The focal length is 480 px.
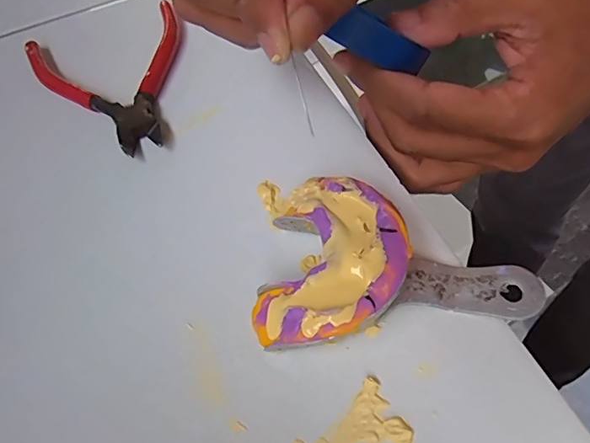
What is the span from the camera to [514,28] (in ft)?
0.65

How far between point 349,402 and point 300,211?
0.232 feet

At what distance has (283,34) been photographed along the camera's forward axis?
0.503 ft

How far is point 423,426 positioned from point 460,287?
52 mm

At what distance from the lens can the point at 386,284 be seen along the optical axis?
0.516 ft

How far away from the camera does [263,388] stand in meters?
0.16

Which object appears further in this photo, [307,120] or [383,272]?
[307,120]

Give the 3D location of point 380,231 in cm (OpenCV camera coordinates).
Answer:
(3.0, 0.3, 16.8)

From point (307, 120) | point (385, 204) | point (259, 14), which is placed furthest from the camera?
point (307, 120)

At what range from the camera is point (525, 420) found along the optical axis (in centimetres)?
14.9

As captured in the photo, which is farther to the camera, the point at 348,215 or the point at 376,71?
the point at 376,71

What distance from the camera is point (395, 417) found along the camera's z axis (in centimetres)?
15.3

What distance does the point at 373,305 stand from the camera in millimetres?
154

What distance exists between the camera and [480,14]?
194 mm

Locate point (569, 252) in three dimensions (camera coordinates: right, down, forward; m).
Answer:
(0.602, 0.068, 1.053)

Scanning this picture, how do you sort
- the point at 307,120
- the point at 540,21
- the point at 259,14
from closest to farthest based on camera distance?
the point at 259,14 → the point at 540,21 → the point at 307,120

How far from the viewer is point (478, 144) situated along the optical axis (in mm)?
210

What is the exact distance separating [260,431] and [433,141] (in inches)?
5.58

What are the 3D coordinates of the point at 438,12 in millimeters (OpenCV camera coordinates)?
(58, -85, 194)

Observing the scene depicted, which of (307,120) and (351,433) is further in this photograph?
(307,120)

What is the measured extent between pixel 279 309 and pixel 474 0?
0.473 ft

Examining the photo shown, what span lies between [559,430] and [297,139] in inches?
6.45

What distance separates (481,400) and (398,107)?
118 mm
